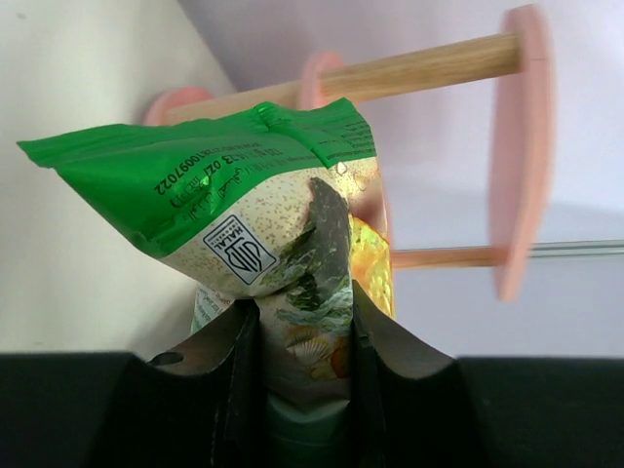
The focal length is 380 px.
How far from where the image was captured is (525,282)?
91.8 centimetres

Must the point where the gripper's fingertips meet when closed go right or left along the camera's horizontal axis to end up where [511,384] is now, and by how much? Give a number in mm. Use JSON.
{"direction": "right", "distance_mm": 19}

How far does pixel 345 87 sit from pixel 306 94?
0.109ft

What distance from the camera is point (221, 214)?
0.09m

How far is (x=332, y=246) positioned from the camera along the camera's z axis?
0.10 metres

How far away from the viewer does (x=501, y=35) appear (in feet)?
0.88

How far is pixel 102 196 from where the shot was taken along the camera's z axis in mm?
84

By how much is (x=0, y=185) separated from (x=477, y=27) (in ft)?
1.67

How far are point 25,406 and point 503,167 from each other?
1.443 ft

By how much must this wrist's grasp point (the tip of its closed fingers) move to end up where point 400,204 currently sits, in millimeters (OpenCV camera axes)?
(193, -92, 688)

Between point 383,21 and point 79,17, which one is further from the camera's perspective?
point 383,21

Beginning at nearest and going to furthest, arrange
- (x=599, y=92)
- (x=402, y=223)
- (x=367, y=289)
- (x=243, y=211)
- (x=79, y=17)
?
(x=243, y=211), (x=367, y=289), (x=79, y=17), (x=599, y=92), (x=402, y=223)

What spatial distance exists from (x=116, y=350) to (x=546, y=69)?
16.08 inches

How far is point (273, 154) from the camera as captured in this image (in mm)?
99

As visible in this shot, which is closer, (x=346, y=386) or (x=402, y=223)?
(x=346, y=386)

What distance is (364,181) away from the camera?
0.13 m

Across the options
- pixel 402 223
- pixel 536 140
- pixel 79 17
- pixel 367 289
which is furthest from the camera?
pixel 402 223

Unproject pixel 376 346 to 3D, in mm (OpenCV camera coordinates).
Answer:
(14, 23, 81)

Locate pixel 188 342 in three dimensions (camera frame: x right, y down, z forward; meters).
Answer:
(-0.027, 0.023, 0.083)

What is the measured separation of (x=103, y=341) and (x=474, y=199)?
0.71 meters

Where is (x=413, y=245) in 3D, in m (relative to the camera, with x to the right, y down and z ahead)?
(0.268, 0.021, 1.015)

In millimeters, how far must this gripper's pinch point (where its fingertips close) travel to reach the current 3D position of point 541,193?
221

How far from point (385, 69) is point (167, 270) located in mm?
294

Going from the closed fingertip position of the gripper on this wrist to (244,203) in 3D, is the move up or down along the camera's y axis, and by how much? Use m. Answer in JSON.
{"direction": "up", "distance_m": 0.027}

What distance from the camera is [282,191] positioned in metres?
0.09

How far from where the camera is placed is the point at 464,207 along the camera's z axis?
32.36 inches

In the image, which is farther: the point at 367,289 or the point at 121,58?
the point at 121,58
